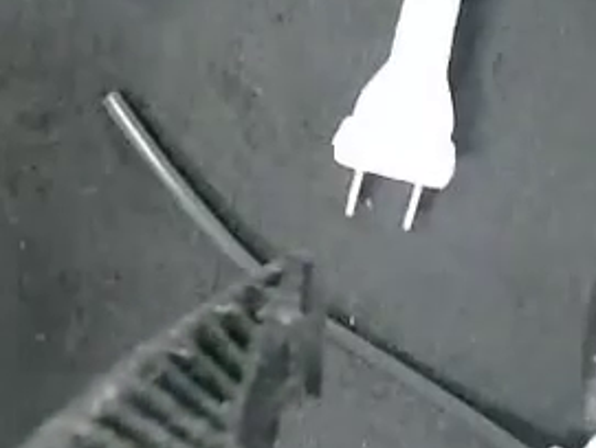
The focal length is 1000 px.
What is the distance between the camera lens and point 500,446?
0.236m

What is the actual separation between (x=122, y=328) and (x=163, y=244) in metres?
0.024

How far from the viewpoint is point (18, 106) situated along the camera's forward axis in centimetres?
21.9

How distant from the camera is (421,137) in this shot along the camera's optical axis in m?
0.203

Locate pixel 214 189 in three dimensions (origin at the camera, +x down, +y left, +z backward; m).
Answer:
(-0.008, 0.018, -0.222)

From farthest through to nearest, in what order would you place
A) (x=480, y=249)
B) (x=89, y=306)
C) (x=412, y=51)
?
(x=89, y=306)
(x=480, y=249)
(x=412, y=51)

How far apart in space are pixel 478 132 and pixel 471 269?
0.032 meters

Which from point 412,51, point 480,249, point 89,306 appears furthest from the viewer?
point 89,306

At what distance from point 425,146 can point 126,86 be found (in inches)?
2.54

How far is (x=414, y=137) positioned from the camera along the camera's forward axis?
0.667ft

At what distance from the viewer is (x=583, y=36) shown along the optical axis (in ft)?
0.642

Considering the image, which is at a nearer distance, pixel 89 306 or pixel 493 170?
pixel 493 170

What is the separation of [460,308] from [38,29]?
0.109 m

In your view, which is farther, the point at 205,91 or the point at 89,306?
the point at 89,306

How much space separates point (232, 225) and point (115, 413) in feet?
0.408

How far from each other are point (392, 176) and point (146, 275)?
6.2 cm

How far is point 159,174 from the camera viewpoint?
218 millimetres

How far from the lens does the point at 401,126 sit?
20.3 centimetres

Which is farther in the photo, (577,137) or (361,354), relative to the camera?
(361,354)

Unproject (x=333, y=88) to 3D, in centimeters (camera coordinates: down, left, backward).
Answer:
(-2.8, -0.7, -20.8)

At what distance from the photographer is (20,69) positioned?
0.216 m

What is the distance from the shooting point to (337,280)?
227mm

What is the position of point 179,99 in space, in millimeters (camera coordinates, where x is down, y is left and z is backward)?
(-26, 25, -214)
